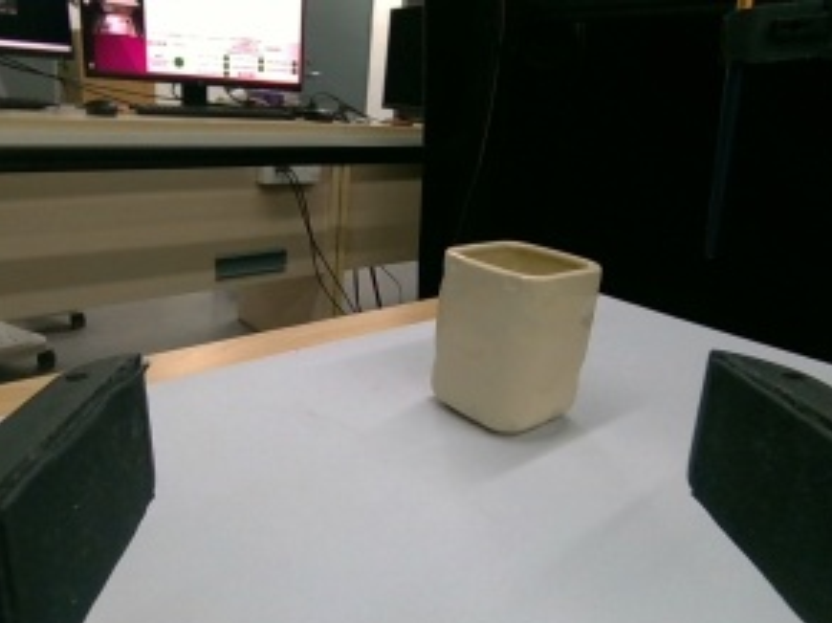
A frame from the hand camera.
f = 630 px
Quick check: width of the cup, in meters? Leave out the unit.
0.098

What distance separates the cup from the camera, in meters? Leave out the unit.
0.361

